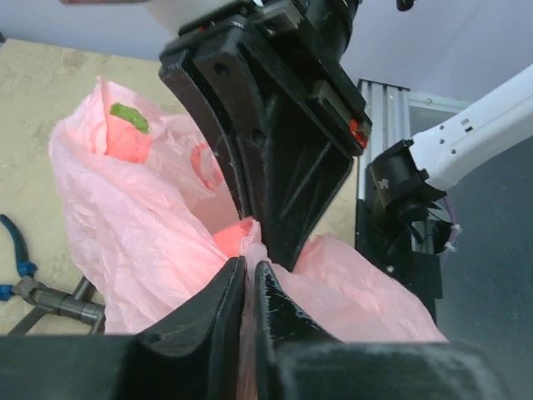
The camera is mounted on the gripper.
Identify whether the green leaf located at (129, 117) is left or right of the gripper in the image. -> left
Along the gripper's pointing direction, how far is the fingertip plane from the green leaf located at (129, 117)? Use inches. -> 5.6 in
